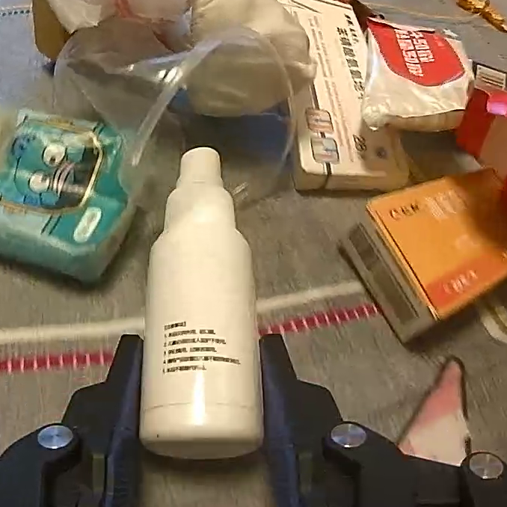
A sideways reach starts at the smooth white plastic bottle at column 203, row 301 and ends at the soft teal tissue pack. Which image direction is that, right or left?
left
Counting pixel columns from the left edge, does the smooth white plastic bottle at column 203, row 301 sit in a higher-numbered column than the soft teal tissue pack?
yes
